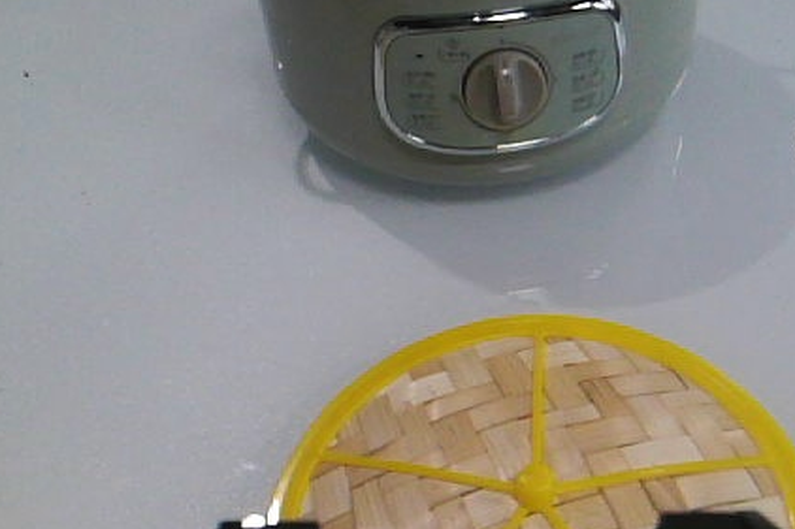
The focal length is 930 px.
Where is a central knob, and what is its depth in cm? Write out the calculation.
Location: (503, 93)
Edge pixels: (464, 89), (547, 89)
Size in the image = 547 - 464 = 83 px
Real size ~ 4.0 cm
Depth = focal length * real size / size in the image = 930 * 4.0 / 83 = 44.8 cm
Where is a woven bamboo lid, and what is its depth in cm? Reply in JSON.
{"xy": [486, 479], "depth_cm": 36.6}
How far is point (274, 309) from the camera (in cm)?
47.7
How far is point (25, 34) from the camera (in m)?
0.657
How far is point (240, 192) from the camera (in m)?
0.537
